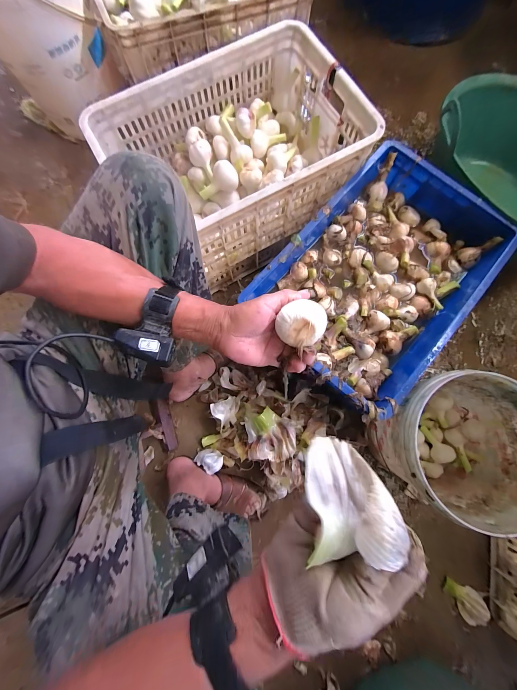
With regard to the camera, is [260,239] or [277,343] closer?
[277,343]

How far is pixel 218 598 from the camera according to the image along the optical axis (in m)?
0.220

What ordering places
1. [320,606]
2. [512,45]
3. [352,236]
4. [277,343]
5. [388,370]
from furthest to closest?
[512,45]
[352,236]
[388,370]
[277,343]
[320,606]

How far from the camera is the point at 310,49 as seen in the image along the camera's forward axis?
578 millimetres

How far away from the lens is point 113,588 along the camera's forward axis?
0.284 m

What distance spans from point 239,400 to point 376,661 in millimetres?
641

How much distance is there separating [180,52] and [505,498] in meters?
1.247

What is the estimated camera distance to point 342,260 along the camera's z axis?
593mm

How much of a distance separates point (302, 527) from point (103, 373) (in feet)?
1.067

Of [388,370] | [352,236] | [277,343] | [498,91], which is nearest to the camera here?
[277,343]

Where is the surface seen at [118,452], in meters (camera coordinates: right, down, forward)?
(-0.203, 0.155, 0.364)

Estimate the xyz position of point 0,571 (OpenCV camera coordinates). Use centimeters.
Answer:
(-27.6, 24.3, 27.0)

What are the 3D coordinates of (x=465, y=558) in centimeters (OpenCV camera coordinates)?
(49.6, 51.1, 60.5)

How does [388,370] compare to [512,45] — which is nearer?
[388,370]

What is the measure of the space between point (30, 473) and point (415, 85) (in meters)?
1.502

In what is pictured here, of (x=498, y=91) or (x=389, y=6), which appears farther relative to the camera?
(x=389, y=6)

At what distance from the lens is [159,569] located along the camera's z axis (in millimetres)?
309

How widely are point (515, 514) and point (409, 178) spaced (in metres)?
0.701

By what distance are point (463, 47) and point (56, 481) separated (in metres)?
1.721

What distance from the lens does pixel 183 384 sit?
57.7 cm

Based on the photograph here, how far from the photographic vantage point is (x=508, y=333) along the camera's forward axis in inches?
27.98

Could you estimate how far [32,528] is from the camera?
10.51 inches

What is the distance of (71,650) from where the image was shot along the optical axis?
25.4 centimetres
